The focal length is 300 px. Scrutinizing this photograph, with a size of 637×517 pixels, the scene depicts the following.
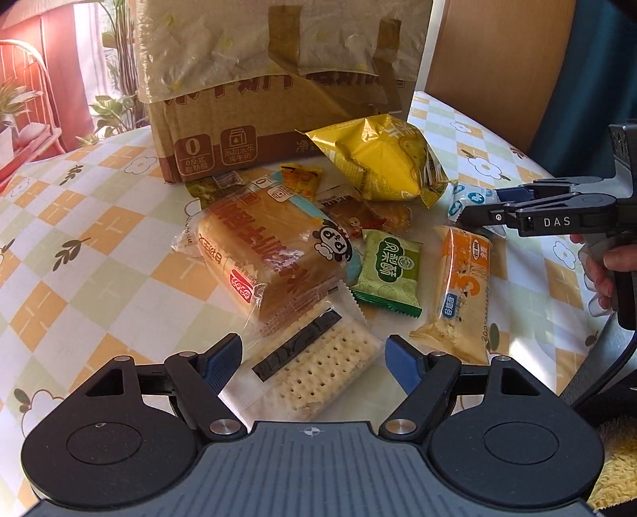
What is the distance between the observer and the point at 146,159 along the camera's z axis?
0.308 m

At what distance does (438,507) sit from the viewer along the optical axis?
35mm

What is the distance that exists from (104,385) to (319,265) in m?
0.130

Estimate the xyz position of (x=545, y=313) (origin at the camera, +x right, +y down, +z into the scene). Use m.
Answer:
(0.207, 0.040, 0.203)

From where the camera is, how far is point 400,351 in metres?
0.116

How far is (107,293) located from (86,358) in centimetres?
5.5

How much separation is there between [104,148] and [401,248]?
1.398ft

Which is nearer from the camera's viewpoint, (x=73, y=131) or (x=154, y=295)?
(x=154, y=295)

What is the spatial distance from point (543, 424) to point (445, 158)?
37.7 cm

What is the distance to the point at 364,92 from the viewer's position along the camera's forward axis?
26.9 cm

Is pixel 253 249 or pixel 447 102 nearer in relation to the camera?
pixel 253 249

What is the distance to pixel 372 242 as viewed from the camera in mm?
217

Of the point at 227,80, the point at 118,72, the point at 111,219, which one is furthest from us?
the point at 118,72

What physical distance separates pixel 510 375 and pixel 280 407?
0.351ft

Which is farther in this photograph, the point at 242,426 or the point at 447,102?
the point at 447,102

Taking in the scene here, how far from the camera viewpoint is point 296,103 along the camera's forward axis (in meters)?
0.256

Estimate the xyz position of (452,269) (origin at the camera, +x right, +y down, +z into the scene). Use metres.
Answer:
(0.097, 0.001, 0.191)

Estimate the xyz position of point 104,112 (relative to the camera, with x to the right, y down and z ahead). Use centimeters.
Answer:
(-62.8, -47.2, 64.3)

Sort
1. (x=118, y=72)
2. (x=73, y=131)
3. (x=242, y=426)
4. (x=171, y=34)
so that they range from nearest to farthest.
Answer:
(x=242, y=426) < (x=171, y=34) < (x=73, y=131) < (x=118, y=72)

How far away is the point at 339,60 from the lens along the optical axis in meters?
0.231

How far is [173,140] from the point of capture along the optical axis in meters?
0.234

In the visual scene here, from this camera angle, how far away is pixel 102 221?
0.238 metres

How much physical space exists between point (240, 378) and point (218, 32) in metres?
0.250
